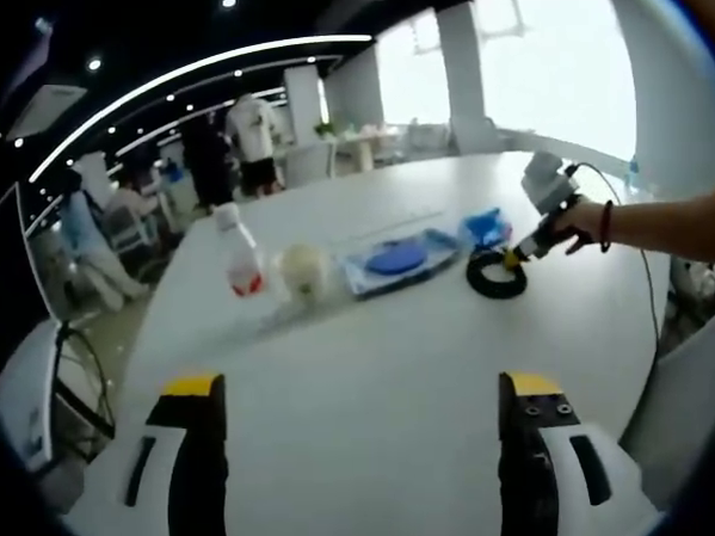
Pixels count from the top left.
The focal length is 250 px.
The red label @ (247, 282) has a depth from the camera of 29.3 cm.
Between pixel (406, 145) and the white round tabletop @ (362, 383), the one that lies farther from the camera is pixel (406, 145).
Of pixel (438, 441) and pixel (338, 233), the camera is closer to pixel (438, 441).
